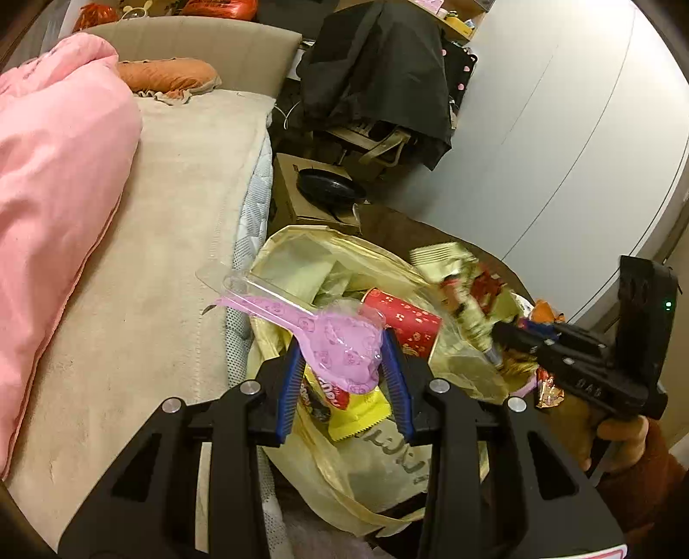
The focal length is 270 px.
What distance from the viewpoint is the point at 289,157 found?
98.2 cm

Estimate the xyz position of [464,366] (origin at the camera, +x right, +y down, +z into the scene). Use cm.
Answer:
(13.2, 9.8, 24.8)

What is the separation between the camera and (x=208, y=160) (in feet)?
1.181

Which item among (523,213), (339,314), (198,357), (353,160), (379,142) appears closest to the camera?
(339,314)

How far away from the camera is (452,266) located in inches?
7.09

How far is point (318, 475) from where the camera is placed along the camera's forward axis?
0.443 feet

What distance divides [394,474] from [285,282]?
188 millimetres

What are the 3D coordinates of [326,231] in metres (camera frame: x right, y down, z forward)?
(-0.016, -0.045, 0.274)

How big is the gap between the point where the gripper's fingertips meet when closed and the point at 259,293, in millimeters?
51

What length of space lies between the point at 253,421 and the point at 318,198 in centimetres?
81.3

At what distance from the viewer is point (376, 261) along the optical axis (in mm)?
289

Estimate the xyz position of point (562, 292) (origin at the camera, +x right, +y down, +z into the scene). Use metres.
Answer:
(0.747, 0.061, 0.659)

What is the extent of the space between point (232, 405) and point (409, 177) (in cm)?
173.9

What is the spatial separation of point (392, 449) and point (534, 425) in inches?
5.44

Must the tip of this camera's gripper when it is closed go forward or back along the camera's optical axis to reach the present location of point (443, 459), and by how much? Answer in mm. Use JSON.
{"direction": "back", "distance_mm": 83}

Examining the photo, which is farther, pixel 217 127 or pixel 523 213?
pixel 523 213

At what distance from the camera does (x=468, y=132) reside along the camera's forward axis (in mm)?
1135

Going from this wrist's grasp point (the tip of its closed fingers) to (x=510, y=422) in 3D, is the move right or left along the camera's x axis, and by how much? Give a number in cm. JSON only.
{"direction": "right", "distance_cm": 4.8}

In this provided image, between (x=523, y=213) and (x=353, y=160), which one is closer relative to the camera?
(x=523, y=213)

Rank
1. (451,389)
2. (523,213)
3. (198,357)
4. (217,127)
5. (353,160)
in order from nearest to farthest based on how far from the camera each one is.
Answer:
(451,389), (198,357), (217,127), (523,213), (353,160)

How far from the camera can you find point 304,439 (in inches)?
5.88

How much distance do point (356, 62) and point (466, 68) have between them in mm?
804

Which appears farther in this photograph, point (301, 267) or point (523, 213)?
point (523, 213)

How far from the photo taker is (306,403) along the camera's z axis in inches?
6.96

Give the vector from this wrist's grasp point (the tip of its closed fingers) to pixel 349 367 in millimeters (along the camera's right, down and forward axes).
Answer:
(3, 3, -27)

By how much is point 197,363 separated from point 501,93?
1.515 meters

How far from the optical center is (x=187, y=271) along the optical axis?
0.209 metres
